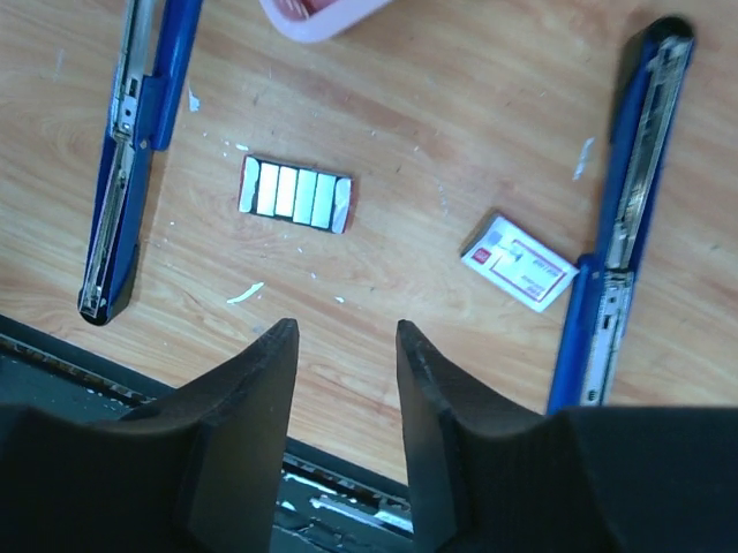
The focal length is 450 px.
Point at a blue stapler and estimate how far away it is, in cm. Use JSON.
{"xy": [657, 57], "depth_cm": 23.4}
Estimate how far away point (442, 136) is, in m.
0.285
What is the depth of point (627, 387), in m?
0.333
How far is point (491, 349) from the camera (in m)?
0.334
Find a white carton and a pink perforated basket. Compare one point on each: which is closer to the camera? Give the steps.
White carton: at (503, 254), depth ≈ 29.5 cm
Pink perforated basket: at (301, 20), depth ≈ 19.8 cm
Depths: 19.8 < 29.5
Answer: pink perforated basket
